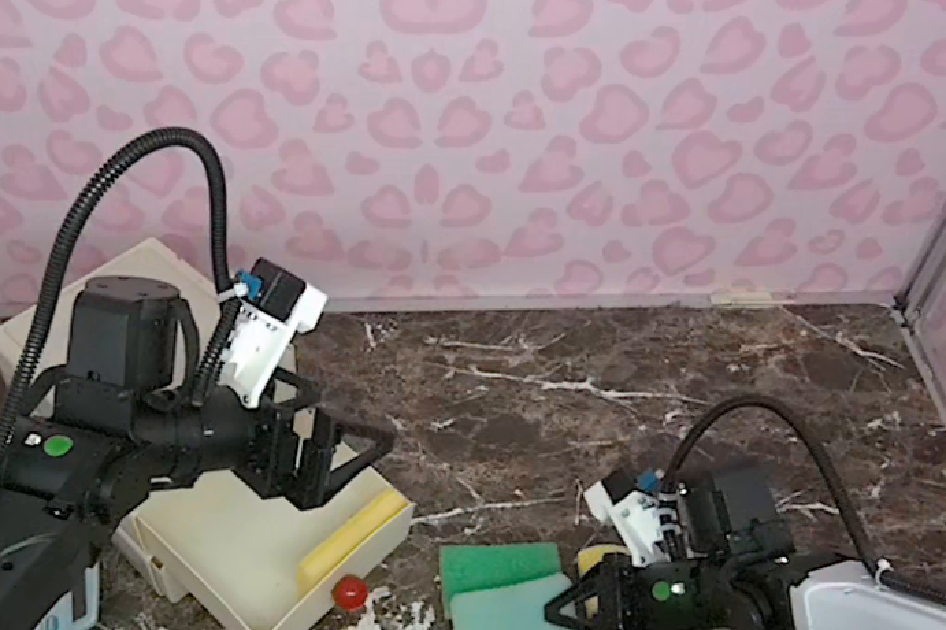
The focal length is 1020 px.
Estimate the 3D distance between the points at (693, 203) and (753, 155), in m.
0.082
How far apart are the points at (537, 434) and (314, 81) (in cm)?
44.2
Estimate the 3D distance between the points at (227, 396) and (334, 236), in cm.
54.7
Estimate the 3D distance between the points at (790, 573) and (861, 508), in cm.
42.6
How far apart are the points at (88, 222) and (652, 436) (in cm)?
75.2
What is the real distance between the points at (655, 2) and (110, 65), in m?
0.541
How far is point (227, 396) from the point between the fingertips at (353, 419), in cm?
11.3
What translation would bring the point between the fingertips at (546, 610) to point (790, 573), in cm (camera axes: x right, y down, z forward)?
12.7, -7.1, -21.7
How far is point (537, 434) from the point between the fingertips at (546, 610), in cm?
26.2
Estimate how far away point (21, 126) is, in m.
1.075
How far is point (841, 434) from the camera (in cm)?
111.8
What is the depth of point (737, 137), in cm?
110.4
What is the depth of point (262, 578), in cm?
92.3
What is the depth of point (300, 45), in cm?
101.8
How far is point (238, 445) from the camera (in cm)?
67.2
